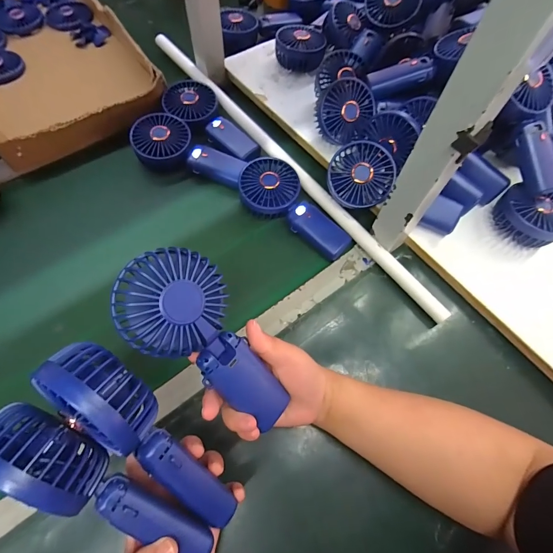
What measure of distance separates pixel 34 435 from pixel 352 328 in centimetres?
32.2

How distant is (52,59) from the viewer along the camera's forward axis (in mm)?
616

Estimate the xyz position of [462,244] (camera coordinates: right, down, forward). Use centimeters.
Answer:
(25.0, -4.3, 44.9)

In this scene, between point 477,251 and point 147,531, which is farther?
point 477,251

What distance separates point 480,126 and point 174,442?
35.0 cm

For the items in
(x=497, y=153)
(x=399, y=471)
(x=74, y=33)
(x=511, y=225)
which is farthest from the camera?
(x=74, y=33)

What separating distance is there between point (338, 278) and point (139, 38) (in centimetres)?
61.3

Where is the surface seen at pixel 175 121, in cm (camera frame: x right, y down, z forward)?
(-15.5, -23.8, 51.2)

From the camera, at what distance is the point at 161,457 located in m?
0.248

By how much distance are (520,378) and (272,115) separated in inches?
20.22

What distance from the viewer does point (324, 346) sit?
397 millimetres

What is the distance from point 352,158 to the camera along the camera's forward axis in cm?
45.7

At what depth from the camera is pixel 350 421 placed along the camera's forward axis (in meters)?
0.324

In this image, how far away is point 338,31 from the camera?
0.563m

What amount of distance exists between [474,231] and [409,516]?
0.356m

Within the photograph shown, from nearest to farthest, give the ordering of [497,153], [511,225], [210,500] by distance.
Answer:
[210,500], [511,225], [497,153]

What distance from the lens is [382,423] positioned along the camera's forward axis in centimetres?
32.0

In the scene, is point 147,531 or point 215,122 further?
point 215,122

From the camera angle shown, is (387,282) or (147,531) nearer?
(147,531)

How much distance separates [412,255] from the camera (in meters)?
0.463

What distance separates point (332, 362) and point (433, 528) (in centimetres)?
18.7

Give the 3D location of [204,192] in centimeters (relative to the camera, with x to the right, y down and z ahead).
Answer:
(-11.1, -13.0, 51.5)

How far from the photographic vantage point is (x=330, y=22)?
1.834ft
